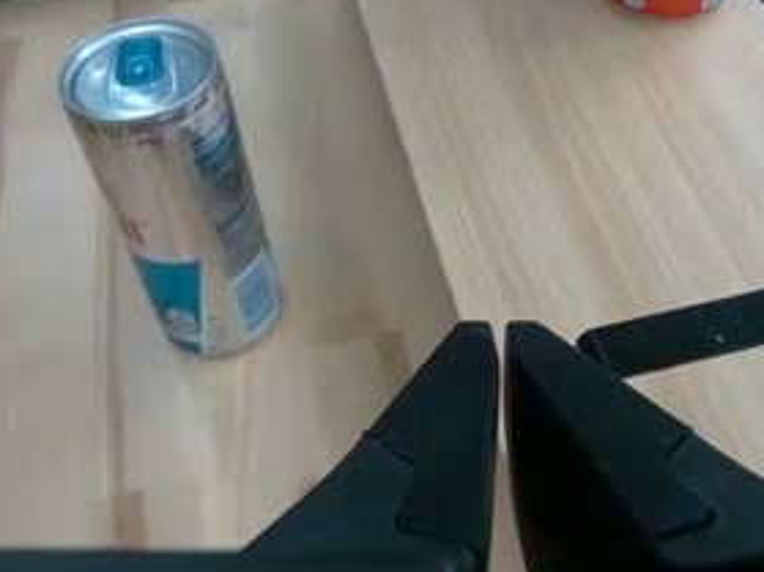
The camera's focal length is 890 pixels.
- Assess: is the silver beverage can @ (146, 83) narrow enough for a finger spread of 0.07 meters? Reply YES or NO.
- YES
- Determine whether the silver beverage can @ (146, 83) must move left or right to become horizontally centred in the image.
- Right
